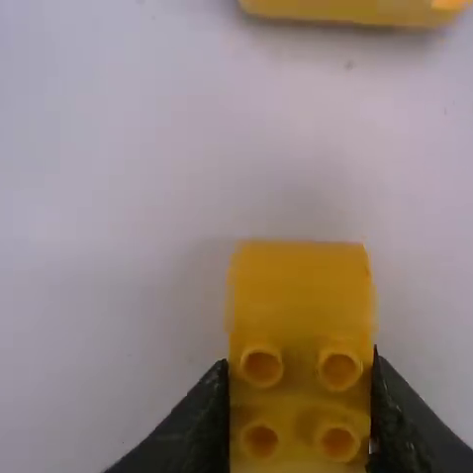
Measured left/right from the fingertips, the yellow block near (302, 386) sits 0.2 cm right.
